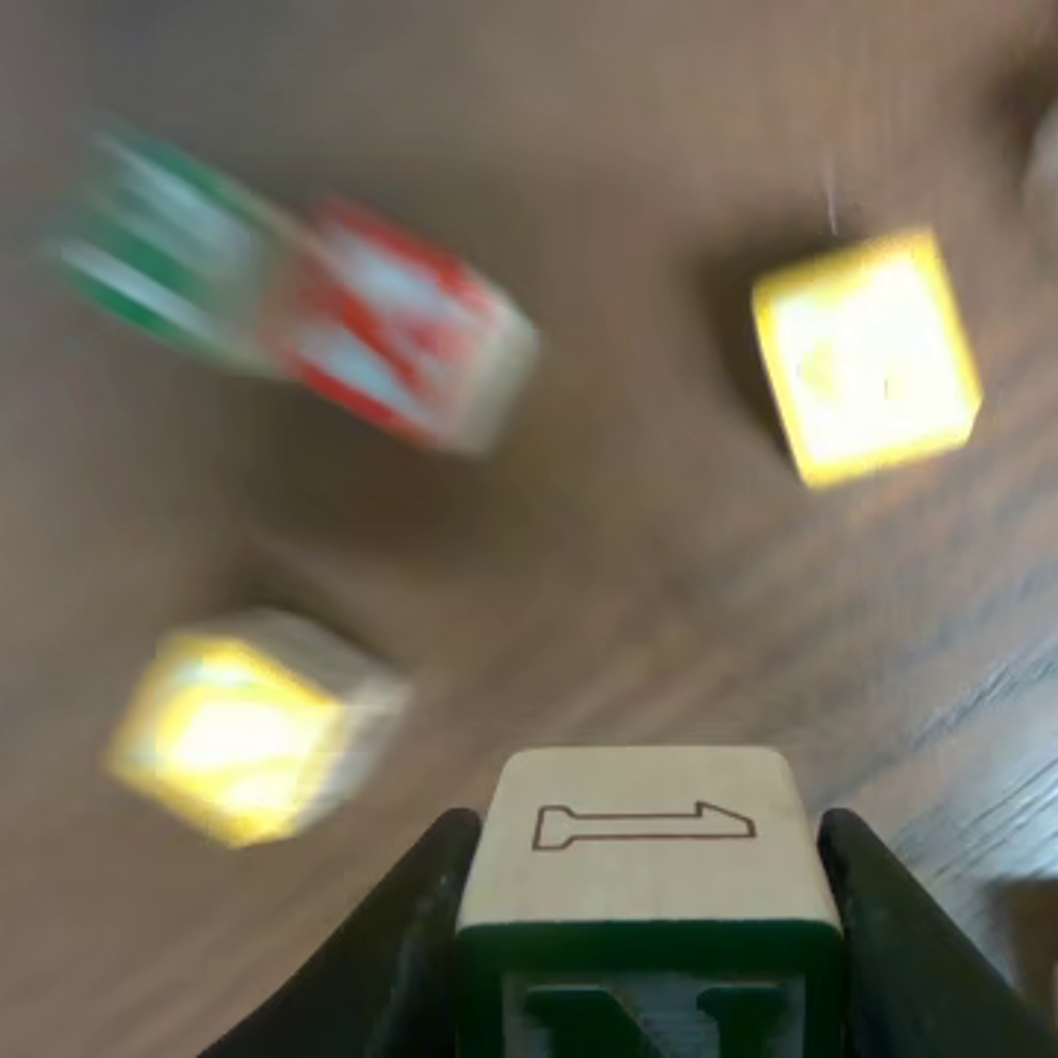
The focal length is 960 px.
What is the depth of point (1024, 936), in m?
0.185
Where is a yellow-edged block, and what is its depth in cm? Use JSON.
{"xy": [856, 318], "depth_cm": 15.3}
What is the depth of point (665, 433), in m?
0.191
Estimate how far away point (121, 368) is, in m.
0.208
